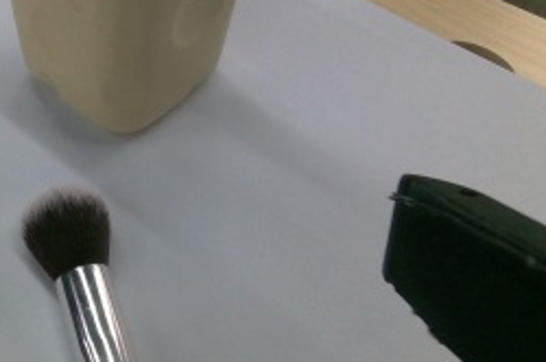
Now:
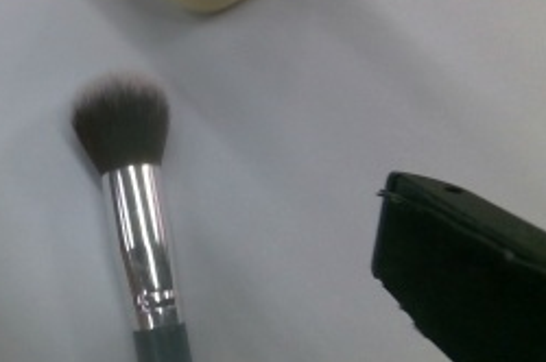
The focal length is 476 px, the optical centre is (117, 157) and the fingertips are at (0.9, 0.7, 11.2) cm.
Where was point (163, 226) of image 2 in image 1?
[117, 319]
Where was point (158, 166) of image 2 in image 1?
[105, 265]
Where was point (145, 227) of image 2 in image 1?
[99, 321]
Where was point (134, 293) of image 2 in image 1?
out of view
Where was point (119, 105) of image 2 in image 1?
[63, 214]
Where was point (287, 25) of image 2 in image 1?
[199, 136]
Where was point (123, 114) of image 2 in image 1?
[67, 221]
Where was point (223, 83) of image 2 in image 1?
[153, 189]
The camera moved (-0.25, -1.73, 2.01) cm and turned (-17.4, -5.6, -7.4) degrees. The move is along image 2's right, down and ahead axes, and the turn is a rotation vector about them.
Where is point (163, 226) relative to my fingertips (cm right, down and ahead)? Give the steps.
Same point in image 1: (117, 319)
Lens distortion: small
Corrected for the turn = (117, 319) rotated by (17.4, 5.6, 7.4) degrees = (152, 171)
Shift in y = 171 - 226 = -55 px
Pixels from centre = 171 - 157 = 14 px
Depth = (focal length * move down - pixels from centre * move ahead) / shift = (476 * (-1.73) - 14 * 2.01) / (-55) = (-823.48 - 28.14) / (-55) = -851.62 / (-55) = 15.5 cm
Right of the camera = (x - centre x) * depth / focal length = (163 - 117) * 15.5 / 476 = 1.5 cm
Down from the camera = (y - centre y) * depth / focal length = (226 - 157) * 15.5 / 476 = 2.2 cm
From the fingertips = (right, down, depth) - fingertips = (1.5, 2.2, 15.5) - (0.9, 0.7, 11.2) = (0.6, 1.5, 4.3) cm
If I closed now, would that point be between the fingertips? no
